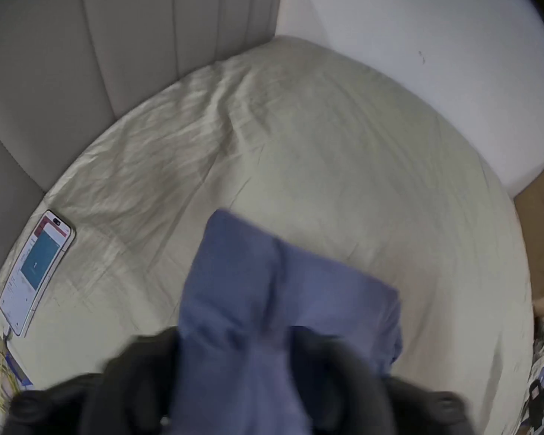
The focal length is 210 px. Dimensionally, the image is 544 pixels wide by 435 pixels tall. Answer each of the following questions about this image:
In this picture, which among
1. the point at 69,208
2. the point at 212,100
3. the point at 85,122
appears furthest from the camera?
the point at 212,100

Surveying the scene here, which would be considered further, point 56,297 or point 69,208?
point 69,208

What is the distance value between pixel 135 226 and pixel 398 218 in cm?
33.9

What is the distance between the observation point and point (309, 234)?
230mm

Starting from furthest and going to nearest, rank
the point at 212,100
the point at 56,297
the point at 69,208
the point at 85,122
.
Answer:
the point at 212,100, the point at 85,122, the point at 69,208, the point at 56,297

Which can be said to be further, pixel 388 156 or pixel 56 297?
pixel 388 156

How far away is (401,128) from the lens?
0.434 meters

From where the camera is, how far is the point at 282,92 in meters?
0.374

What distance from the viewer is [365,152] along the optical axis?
0.331 meters

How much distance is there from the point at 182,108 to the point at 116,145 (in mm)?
121

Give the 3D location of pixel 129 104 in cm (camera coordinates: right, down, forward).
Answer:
(-23.2, -20.1, 27.1)

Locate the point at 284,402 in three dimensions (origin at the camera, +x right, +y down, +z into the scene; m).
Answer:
(0.018, 0.157, 0.136)

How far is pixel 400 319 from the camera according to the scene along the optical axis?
0.207 m

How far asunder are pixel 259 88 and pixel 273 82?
5.3 cm

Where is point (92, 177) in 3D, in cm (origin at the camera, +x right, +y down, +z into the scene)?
(-22.8, -5.9, 20.3)

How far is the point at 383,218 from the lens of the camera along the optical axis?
0.269m

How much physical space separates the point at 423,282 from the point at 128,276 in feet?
1.175

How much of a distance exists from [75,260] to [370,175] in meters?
0.403

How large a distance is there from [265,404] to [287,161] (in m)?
0.273

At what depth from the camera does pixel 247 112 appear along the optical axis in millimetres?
315

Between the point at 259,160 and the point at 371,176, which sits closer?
the point at 259,160

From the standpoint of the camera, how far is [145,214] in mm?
197

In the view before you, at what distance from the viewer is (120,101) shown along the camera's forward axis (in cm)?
24.9
